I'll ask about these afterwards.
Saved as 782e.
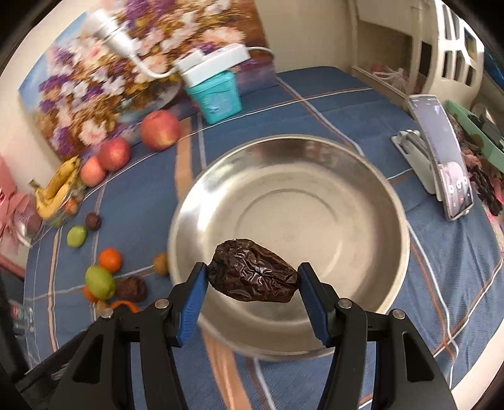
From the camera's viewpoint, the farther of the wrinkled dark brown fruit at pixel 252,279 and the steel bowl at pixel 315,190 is the steel bowl.
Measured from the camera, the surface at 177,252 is 179 mm away.
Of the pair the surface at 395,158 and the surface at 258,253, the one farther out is the surface at 395,158.
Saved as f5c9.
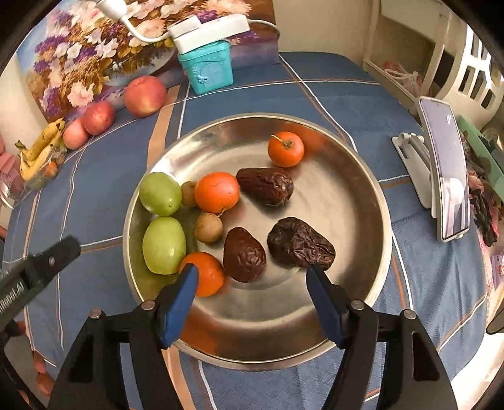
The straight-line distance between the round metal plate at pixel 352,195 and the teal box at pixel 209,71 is 274 mm.
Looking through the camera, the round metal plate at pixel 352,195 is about 160 mm away.
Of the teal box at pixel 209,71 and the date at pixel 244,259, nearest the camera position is the date.
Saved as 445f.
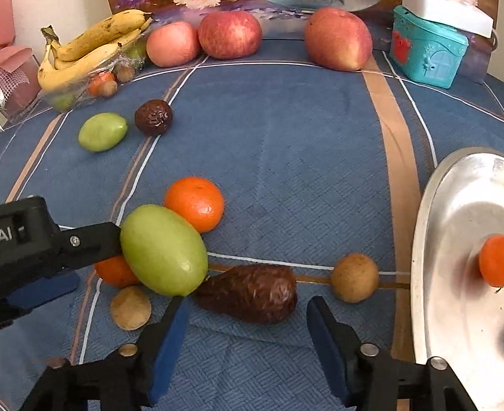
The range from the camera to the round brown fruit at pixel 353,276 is 112 mm.
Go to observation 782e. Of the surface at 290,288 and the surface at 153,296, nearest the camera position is the surface at 290,288.
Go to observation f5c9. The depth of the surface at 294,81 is 263 mm.
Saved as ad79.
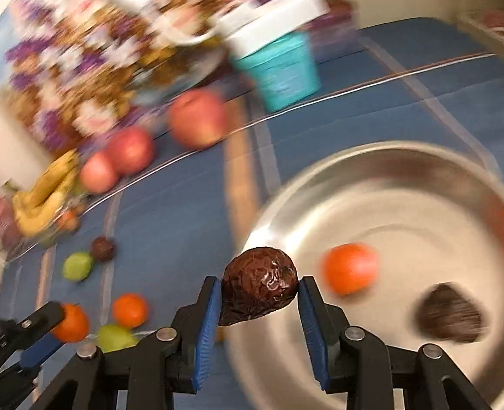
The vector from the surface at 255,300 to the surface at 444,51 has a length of 417 mm.
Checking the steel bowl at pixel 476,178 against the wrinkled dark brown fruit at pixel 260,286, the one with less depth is the wrinkled dark brown fruit.
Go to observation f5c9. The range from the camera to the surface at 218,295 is 150 mm.
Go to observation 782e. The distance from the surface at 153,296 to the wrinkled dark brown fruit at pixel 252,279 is 158 mm.
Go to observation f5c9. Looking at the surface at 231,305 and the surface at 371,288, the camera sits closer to the surface at 371,288.
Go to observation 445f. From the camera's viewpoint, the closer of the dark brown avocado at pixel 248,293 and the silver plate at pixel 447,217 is the dark brown avocado.
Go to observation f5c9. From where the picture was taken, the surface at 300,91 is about 248 mm away.
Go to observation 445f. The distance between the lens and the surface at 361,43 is 198 mm.
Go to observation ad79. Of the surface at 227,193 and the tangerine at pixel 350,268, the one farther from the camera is the surface at 227,193.
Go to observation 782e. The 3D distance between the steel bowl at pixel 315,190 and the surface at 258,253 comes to 132 mm.
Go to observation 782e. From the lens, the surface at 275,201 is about 214 mm away.
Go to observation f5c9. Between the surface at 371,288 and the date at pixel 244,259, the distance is 95 mm.
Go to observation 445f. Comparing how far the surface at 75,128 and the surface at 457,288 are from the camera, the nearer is the surface at 457,288.
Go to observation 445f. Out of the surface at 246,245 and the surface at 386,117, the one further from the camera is the surface at 386,117.
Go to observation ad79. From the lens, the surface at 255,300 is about 113 mm away.
